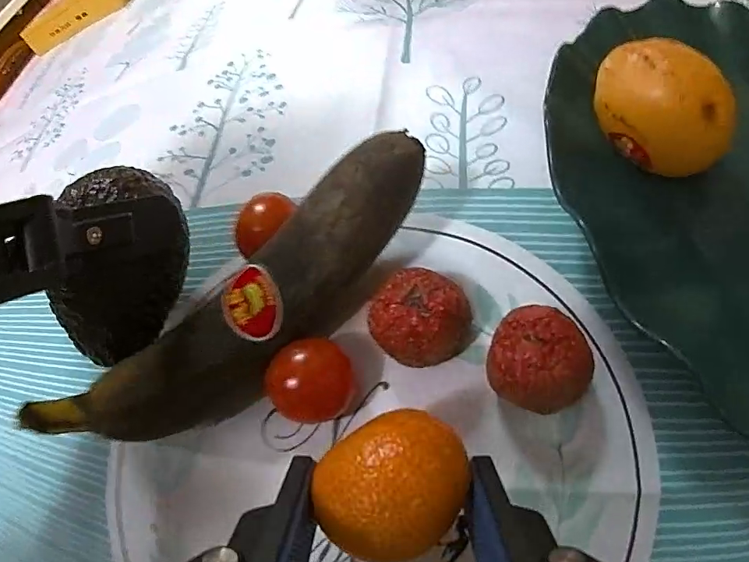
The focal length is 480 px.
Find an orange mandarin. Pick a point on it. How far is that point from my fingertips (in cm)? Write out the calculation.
Where the fingertips would meet: at (395, 475), depth ≈ 12.9 cm
Orange mandarin: at (389, 482), depth ≈ 10.3 cm
Forward = object depth − fingertip depth = 10.3 − 12.9 = -2.6 cm
Right of the fingertips ≈ -0.2 cm
Down from the fingertips ≈ -0.6 cm
Total distance = √(forward² + right² + down²) = √((-2.6)² + (-0.2)² + (-0.6)²) = 2.7 cm
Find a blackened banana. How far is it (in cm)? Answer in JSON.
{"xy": [273, 307], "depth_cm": 14.1}
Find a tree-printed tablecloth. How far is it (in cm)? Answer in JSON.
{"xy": [310, 12], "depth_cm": 25.5}
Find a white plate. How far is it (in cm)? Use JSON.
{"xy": [608, 400], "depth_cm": 13.8}
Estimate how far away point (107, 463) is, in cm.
17.1
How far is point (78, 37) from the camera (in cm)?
38.4
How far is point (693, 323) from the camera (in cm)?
11.9
